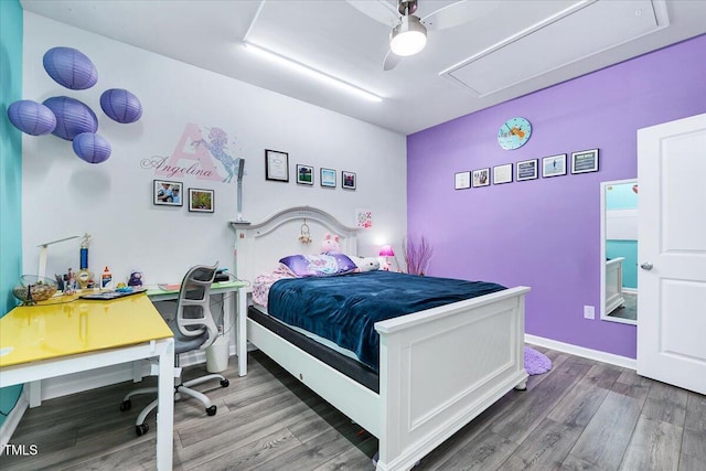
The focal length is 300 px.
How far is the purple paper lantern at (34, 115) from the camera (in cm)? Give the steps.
Edges: (7, 109), (56, 125)
True size ≈ 32.6 cm
Apparent size = √((56 - 7)² + (125 - 109)²) = 52 px
Depth = focal length × true size / apparent size = 300 × 32.6 / 52 = 188.1 cm
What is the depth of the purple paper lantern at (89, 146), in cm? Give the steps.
Edges: (72, 148), (111, 148)
True size ≈ 28.7 cm
Apparent size = 111 - 72 = 39 px
Depth = focal length × true size / apparent size = 300 × 28.7 / 39 = 220.8 cm
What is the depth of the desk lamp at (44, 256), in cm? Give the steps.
Edges: (78, 235), (39, 276)
True size ≈ 39.3 cm
Apparent size = √((78 - 39)² + (276 - 235)²) = 57 px
Depth = focal length × true size / apparent size = 300 × 39.3 / 57 = 206.8 cm
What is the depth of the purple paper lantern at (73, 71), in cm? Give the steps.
Edges: (44, 53), (96, 83)
True size ≈ 40.1 cm
Apparent size = √((96 - 44)² + (83 - 53)²) = 60 px
Depth = focal length × true size / apparent size = 300 × 40.1 / 60 = 200.5 cm
